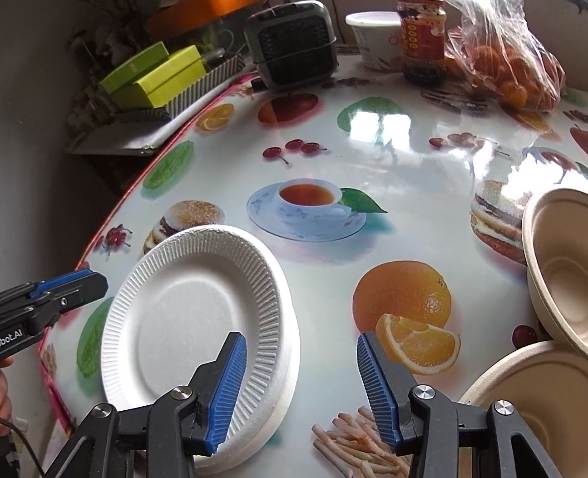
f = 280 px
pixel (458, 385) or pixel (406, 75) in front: Pixel (458, 385)
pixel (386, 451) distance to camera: 11.7 centimeters
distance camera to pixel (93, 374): 19.8 centimeters
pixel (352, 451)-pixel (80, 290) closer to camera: Pixel (352, 451)
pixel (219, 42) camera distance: 53.6 centimeters
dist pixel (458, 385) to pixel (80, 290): 24.9 centimeters
